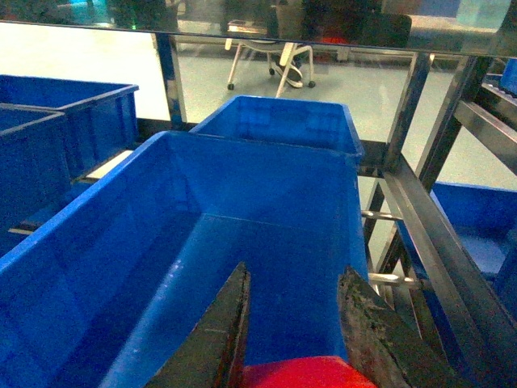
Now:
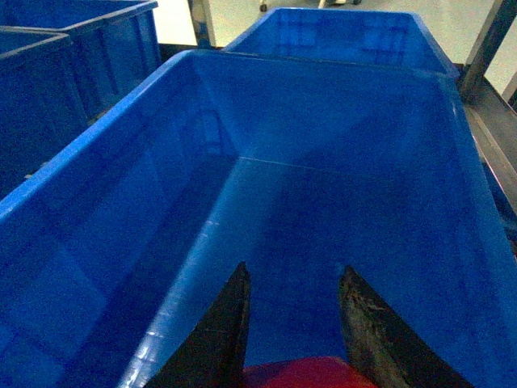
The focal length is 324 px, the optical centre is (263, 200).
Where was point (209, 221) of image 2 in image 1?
[176, 264]
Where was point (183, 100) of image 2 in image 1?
[159, 168]
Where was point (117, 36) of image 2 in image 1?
[103, 113]
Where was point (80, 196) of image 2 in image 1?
[79, 238]
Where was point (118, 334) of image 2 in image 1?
[96, 354]
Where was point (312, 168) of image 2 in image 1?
[261, 222]
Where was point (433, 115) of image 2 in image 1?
[342, 183]
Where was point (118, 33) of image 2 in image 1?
[104, 111]
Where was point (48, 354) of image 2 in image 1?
[40, 365]
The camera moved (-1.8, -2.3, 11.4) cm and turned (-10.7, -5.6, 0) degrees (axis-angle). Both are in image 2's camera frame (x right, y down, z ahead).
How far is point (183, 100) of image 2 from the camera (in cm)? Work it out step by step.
In image 1: (159, 168)
Lens distortion: small
Without the rotation = (159, 168) rotated by (10.7, 5.6, 0) degrees = (190, 107)
Shift in x = 190 − 183 = 7 px, too small to triangulate
Depth ≈ 42.1 cm
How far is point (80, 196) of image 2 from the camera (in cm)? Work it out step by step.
In image 1: (79, 238)
Lens distortion: small
Without the rotation = (79, 238) rotated by (10.7, 5.6, 0) degrees = (120, 177)
Shift in x = 120 − 80 = 40 px
Pixels from centre = 120 − 263 = -143 px
Depth = (focal length × move right − pixels from centre × move ahead) / shift = (324 × (-1.8) − (-143) × 11.4) / 40 = (-583.2 − (-1630.2)) / 40 = 1047 / 40 = 26.2 cm
